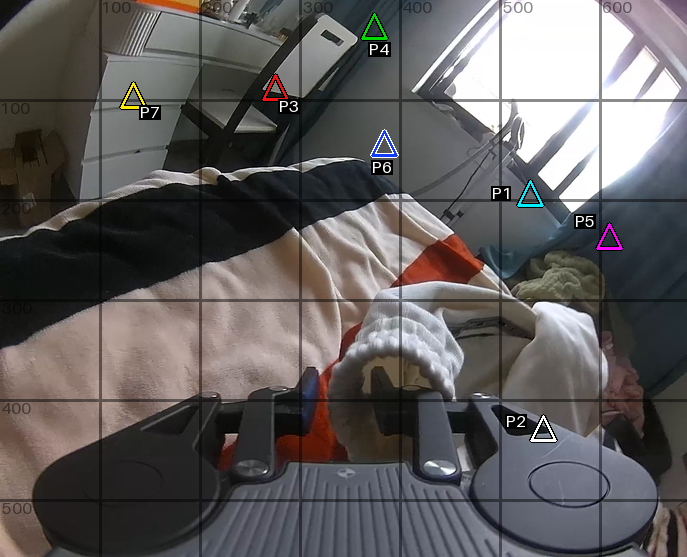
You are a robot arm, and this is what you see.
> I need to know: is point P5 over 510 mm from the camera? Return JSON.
{"value": true}
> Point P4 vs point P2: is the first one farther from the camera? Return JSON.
{"value": true}
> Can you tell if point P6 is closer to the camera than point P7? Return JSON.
{"value": false}
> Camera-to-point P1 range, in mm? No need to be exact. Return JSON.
{"value_mm": 1383}
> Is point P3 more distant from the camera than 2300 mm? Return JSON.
{"value": false}
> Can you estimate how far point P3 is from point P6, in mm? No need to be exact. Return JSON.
{"value_mm": 775}
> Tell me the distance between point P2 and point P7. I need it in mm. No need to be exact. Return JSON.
{"value_mm": 1108}
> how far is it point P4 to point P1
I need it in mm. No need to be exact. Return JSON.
{"value_mm": 1216}
